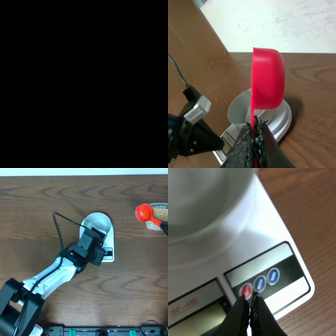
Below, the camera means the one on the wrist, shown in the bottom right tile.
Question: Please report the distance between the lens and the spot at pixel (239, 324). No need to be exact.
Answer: The spot at pixel (239, 324) sits about 6 centimetres away.

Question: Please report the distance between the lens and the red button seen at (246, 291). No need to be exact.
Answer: The red button seen at (246, 291) sits about 13 centimetres away.

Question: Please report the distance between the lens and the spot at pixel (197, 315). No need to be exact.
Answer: The spot at pixel (197, 315) sits about 13 centimetres away.

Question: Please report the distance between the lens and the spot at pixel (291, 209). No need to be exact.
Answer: The spot at pixel (291, 209) sits about 18 centimetres away.

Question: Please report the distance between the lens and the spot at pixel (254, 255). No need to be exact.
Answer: The spot at pixel (254, 255) sits about 14 centimetres away.

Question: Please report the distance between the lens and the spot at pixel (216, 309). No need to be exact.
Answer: The spot at pixel (216, 309) sits about 13 centimetres away.

